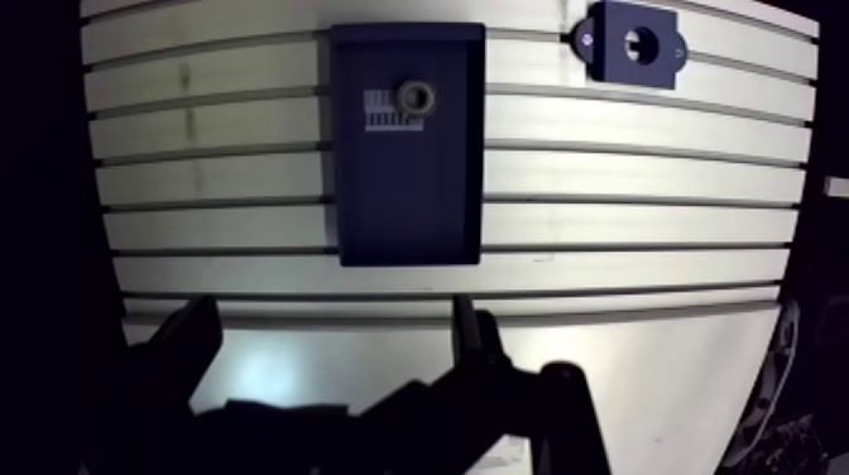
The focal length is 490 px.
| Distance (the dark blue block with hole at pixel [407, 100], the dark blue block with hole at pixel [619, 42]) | 7.6in |
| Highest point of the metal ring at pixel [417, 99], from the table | 0.7in |
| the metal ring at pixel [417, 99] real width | 1.2in |
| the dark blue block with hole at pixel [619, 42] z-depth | 14.4in |
